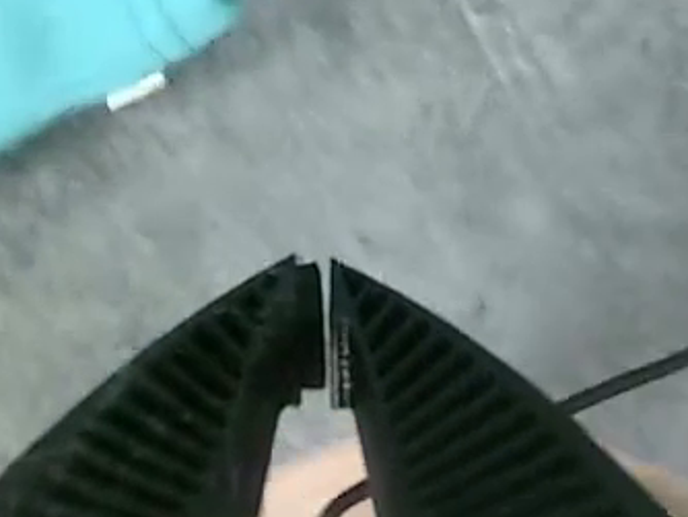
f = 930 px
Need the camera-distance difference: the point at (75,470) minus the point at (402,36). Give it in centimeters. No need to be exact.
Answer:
Approximately -11 centimetres.
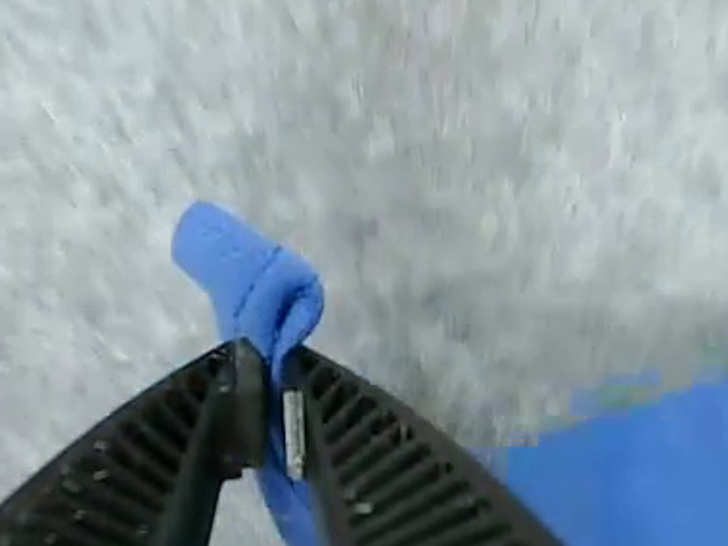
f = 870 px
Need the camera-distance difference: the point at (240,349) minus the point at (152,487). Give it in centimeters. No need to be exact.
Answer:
Approximately 3 centimetres.
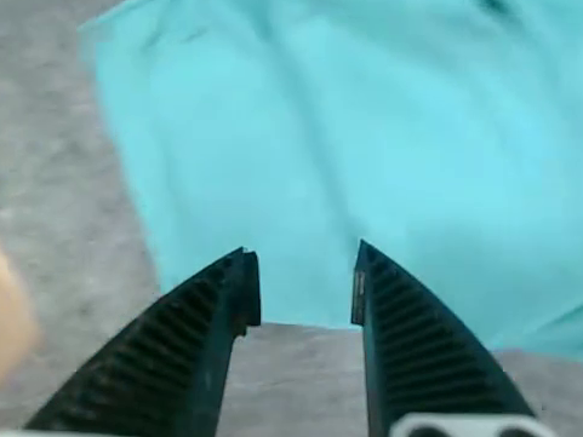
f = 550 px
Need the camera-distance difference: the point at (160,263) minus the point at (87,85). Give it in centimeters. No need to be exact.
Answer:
Approximately 3 centimetres.
